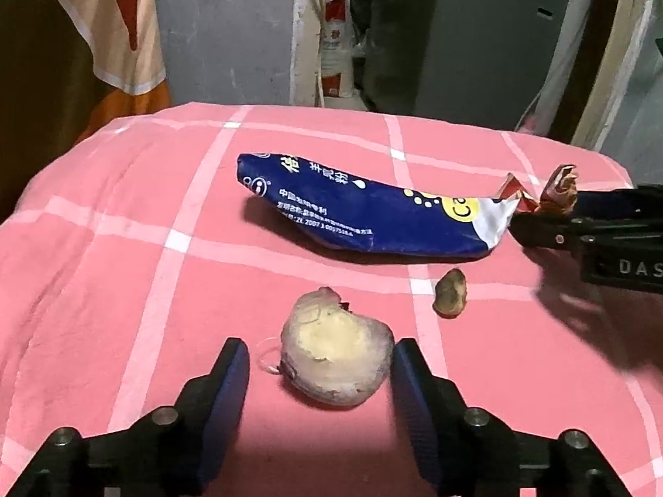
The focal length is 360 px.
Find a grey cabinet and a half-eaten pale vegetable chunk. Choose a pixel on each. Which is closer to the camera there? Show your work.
Grey cabinet: pixel (468, 13), depth ~ 75.8 cm
Half-eaten pale vegetable chunk: pixel (336, 363), depth ~ 10.6 cm
Compare the depths: 10.6 < 75.8
Closer to the camera: half-eaten pale vegetable chunk
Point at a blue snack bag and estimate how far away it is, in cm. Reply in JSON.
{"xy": [368, 212], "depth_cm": 16.2}
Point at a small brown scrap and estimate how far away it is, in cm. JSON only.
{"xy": [450, 292], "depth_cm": 14.6}
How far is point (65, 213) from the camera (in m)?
0.13
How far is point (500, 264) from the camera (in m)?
0.17
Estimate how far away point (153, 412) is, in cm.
7.5
